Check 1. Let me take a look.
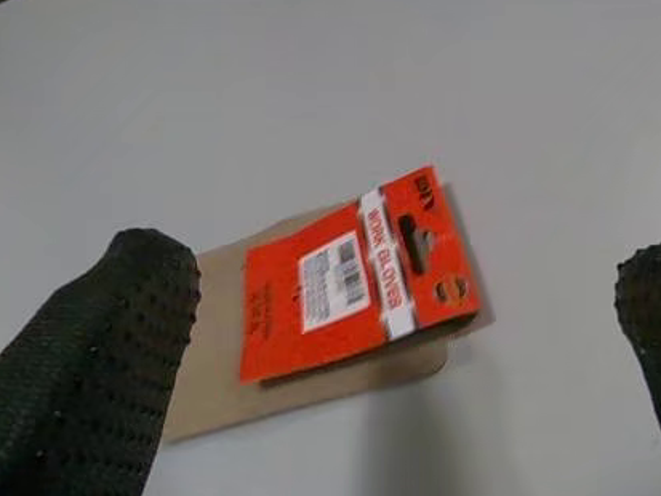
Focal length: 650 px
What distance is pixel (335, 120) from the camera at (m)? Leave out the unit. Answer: 0.26
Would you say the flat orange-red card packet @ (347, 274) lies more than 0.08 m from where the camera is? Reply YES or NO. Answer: YES.
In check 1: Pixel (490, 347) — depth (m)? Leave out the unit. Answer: 0.16
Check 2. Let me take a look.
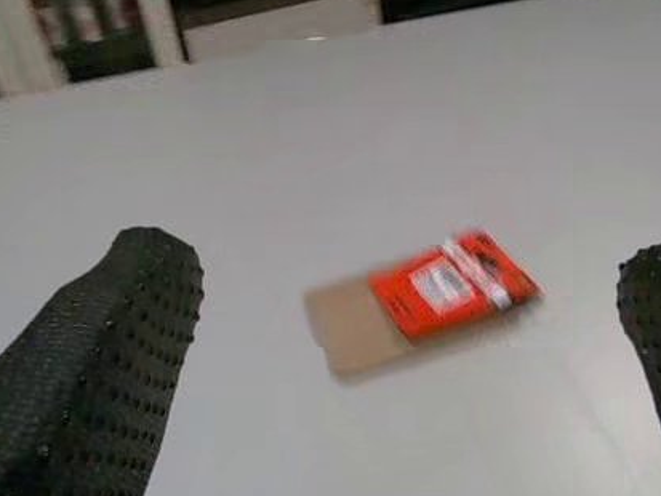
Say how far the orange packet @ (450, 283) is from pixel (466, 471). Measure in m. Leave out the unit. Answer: 0.09
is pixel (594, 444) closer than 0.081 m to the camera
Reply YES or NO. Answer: NO.
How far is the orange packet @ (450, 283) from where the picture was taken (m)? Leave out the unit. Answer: 0.27
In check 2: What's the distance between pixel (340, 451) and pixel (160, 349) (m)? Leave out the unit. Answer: 0.15
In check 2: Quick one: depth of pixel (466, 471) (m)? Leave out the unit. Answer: 0.20
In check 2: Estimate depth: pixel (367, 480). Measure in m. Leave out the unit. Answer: 0.21
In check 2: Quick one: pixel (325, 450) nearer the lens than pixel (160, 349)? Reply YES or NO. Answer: NO.
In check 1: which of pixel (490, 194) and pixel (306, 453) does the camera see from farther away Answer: pixel (490, 194)
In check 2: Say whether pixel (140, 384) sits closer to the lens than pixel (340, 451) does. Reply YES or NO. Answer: YES.
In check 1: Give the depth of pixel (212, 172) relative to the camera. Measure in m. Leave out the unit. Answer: 0.27
